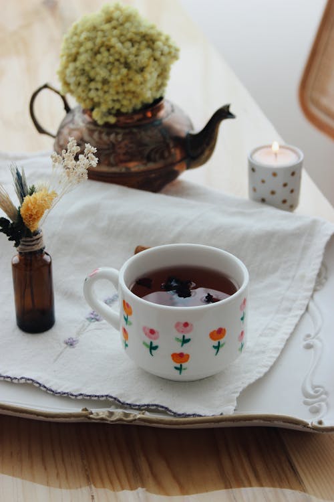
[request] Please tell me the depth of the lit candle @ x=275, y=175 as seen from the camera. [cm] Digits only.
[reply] 115.3
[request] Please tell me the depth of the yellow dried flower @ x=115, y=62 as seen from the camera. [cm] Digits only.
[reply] 113.8
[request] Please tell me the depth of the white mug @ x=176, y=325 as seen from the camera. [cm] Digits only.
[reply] 88.4
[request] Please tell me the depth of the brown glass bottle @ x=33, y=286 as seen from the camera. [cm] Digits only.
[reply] 97.6
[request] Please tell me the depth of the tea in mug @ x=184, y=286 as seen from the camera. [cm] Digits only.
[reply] 92.9
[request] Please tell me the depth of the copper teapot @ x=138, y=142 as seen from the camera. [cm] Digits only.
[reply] 115.5
